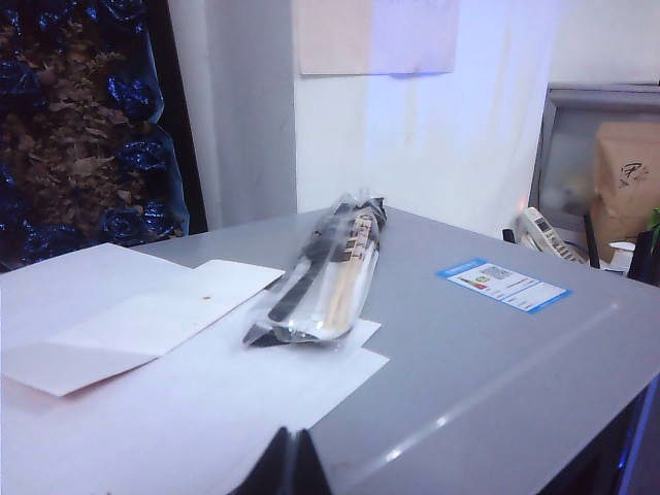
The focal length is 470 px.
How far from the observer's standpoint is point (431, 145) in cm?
70.2

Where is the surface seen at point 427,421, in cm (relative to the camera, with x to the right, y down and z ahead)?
(3.2, 6.2, 16.7)

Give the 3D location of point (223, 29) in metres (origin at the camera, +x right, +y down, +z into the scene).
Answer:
(-0.143, -0.273, 0.585)

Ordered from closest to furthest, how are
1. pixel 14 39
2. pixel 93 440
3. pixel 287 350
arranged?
pixel 93 440 < pixel 287 350 < pixel 14 39

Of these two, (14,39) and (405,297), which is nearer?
(405,297)

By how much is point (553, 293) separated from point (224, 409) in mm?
194

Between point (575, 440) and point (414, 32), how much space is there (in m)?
0.565

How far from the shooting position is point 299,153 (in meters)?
0.541

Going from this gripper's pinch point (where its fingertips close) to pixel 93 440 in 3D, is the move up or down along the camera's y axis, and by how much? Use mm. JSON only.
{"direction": "down", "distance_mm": 23}

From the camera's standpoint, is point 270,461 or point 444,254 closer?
point 270,461

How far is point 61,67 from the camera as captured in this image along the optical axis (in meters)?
0.445

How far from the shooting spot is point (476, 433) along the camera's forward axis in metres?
0.163

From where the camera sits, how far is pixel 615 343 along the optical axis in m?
0.220

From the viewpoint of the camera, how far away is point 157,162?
0.489 meters

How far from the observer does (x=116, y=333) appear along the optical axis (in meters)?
0.209

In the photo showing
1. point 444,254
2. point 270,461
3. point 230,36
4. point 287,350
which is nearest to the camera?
point 270,461

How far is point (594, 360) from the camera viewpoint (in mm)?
207

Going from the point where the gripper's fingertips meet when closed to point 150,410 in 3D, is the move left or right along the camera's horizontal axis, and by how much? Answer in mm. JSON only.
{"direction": "left", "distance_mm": 56}

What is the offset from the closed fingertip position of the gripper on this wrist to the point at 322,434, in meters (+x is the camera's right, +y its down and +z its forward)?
(0.004, 0.025, 0.064)

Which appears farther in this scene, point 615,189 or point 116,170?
point 615,189

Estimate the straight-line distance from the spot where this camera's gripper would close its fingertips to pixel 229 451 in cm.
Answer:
6.4

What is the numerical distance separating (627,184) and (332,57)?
64.7cm

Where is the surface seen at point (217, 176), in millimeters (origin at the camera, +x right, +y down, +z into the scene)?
(-177, -105, 683)

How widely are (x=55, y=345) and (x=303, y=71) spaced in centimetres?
40.2

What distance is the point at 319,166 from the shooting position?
56.6 cm

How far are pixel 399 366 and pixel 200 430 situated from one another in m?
0.083

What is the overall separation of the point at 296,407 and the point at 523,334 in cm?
11.9
